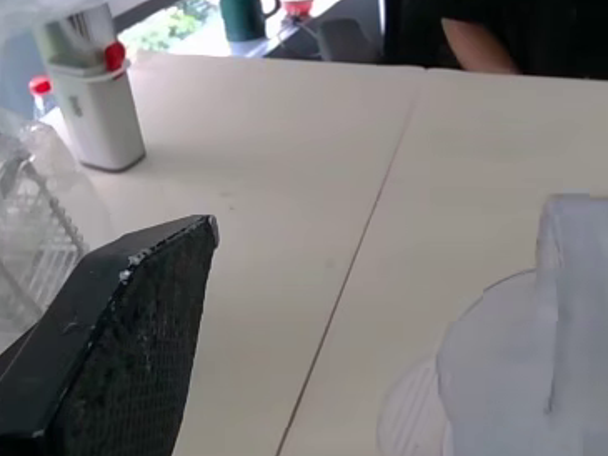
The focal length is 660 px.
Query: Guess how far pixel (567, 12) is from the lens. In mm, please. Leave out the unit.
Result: 868
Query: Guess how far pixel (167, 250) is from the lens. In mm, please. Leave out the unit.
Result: 86
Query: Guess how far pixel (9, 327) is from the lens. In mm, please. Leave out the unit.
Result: 359
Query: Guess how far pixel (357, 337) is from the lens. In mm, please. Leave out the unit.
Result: 425
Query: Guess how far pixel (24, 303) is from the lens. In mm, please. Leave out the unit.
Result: 364
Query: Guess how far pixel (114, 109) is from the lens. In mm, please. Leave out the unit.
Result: 574
